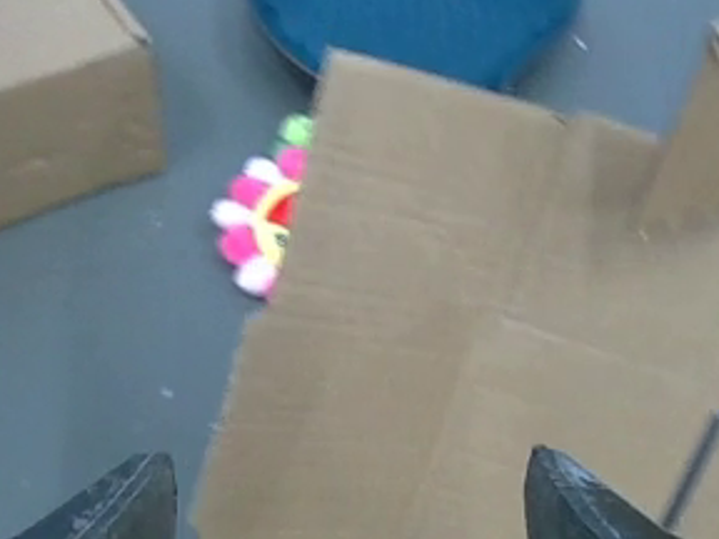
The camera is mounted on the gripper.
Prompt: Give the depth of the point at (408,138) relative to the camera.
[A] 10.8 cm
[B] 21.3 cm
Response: B

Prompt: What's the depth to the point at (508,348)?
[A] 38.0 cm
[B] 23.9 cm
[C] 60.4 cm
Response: B

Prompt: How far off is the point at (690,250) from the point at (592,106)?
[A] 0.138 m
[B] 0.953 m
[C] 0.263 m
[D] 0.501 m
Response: C

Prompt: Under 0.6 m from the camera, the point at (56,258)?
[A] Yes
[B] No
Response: A

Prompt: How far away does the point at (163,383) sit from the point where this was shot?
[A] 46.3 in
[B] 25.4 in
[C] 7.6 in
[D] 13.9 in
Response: D

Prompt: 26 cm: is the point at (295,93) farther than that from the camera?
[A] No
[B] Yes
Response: B

